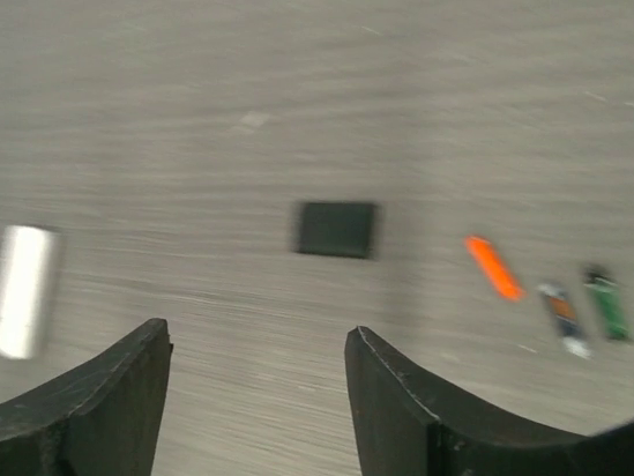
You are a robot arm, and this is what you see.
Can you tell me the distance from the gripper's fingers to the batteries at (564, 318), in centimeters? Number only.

22.0

